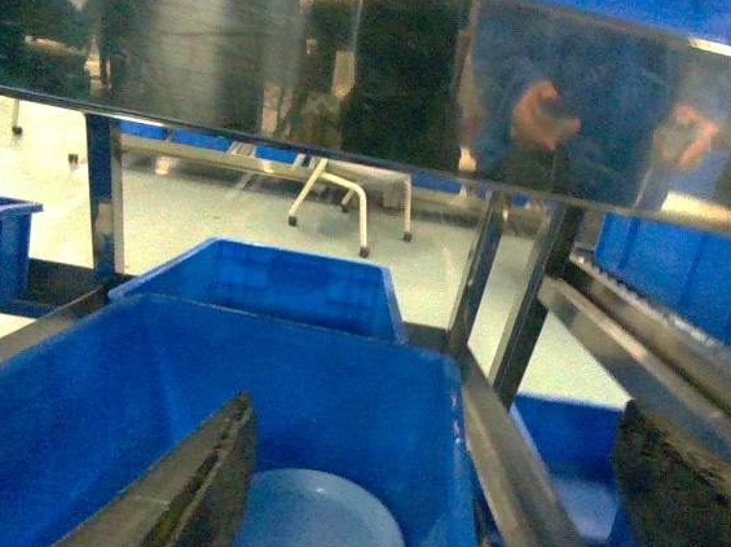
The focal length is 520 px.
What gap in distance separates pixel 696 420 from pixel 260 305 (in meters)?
0.72

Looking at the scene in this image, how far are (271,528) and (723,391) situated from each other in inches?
18.04

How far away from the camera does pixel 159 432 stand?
0.56 metres

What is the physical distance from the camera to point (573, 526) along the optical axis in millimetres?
500

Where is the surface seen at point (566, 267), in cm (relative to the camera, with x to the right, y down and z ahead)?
(35.0, -1.1, 89.4)

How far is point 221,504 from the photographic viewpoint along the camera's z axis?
8.2 centimetres

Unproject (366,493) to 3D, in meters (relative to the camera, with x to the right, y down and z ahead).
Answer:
(0.001, 0.212, 0.491)

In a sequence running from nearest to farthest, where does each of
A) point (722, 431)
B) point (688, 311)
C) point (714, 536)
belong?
point (714, 536), point (722, 431), point (688, 311)

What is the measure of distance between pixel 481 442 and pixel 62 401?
529 mm

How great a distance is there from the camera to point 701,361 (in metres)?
0.54

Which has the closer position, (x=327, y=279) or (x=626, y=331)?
(x=626, y=331)

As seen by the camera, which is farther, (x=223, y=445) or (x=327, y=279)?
(x=327, y=279)

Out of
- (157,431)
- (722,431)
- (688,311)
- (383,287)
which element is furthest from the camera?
(383,287)

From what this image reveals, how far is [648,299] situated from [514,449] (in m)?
0.35

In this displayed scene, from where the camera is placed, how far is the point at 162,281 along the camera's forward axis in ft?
2.27

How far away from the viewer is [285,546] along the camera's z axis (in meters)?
0.45

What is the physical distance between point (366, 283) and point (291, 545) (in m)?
0.58

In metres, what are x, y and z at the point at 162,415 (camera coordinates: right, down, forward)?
(-0.217, 0.153, 0.557)

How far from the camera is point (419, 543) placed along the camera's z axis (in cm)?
41.8

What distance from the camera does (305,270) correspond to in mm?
972

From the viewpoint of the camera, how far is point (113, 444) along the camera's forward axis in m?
0.50

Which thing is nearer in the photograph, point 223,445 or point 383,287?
point 223,445

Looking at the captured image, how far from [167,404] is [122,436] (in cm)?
5.4
